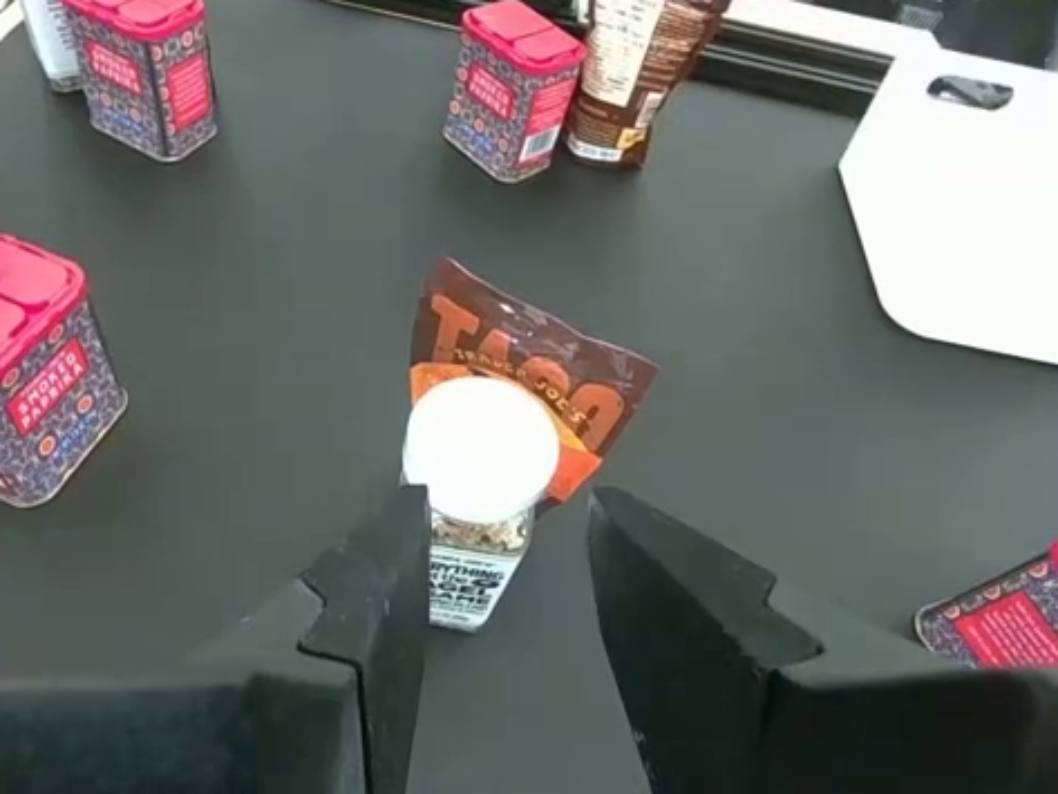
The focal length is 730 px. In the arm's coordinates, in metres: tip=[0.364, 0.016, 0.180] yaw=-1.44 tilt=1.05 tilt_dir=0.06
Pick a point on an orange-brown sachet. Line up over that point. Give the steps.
Orange-brown sachet: pixel (531, 356)
Spot straight below the gripper: (402, 781)
Offset right in the picture ≈ 0.027 m
Offset up in the picture ≈ 0.099 m
Picture right, in the arm's axes = (cos(yaw), sin(yaw)) = (cos(-1.44), sin(-1.44)) = (0.130, -0.991)
Picture up, in the arm's axes = (-sin(yaw), cos(yaw)) = (0.991, 0.130)
Move = offset right × picture right + offset up × picture up = 0.027 × (0.130, -0.991) + 0.099 × (0.991, 0.130) = (0.102, -0.014) m
New position = tip + move = (0.364, 0.016) + (0.102, -0.014) = (0.466, 0.002) m
Length of the move = √(0.102² + (-0.014)²) = 0.103 m
Lined up to begin with (within 0.02 m)? 0.103 ≥ 0.02, so no
